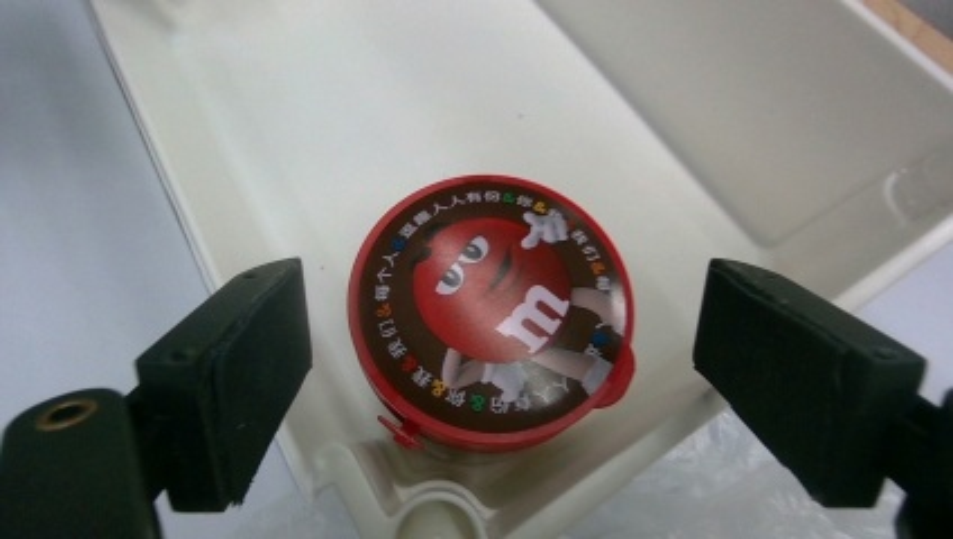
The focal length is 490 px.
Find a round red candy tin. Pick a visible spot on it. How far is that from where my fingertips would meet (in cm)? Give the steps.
Where the fingertips would meet: at (514, 297), depth ≈ 11.2 cm
Round red candy tin: at (491, 306), depth ≈ 10.6 cm
Forward = object depth - fingertip depth = 10.6 - 11.2 = -0.6 cm
Right of the fingertips ≈ -0.5 cm
Down from the fingertips ≈ 0.2 cm
Distance = √(forward² + right² + down²) = √((-0.6)² + (-0.5)² + 0.2²) = 0.8 cm
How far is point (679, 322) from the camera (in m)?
0.19
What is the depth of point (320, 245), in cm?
19.4
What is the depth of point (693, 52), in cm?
20.0
